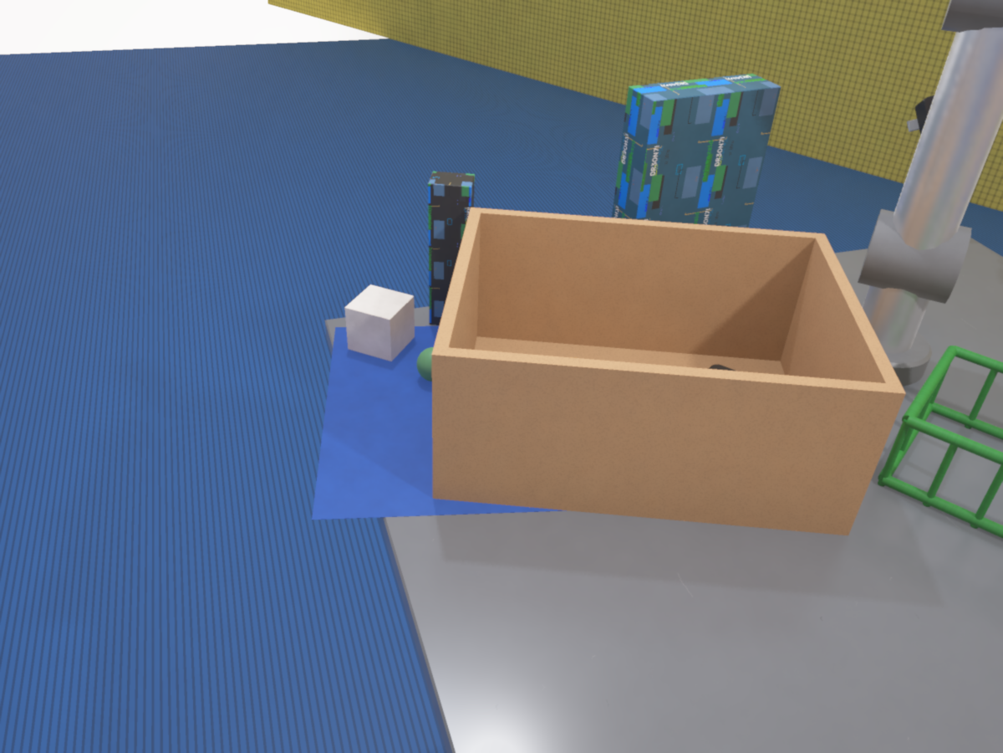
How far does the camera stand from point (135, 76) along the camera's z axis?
14.159ft

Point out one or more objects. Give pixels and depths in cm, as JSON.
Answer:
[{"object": "cube", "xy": [380, 322], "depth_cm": 98.2}]

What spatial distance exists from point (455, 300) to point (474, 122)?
337.2cm

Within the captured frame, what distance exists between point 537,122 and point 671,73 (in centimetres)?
68.6

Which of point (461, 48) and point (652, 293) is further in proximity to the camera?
point (461, 48)

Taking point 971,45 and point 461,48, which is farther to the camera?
point 461,48

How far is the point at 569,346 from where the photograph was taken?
1.046m

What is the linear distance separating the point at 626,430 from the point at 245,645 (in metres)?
1.134

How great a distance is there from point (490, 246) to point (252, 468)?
122.7cm

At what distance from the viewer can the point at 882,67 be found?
3451mm

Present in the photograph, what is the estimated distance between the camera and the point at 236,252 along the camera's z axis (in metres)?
2.855

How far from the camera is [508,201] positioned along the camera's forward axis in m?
3.281

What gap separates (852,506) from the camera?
0.787 meters

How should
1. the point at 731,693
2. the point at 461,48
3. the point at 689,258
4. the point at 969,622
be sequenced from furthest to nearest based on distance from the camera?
the point at 461,48
the point at 689,258
the point at 969,622
the point at 731,693

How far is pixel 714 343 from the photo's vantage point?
103.3 centimetres

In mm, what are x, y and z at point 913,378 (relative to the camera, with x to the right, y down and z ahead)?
(490, 2, 1006)

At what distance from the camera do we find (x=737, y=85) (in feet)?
3.262

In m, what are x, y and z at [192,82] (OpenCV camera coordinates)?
(-1.560, -1.484, 4.279)
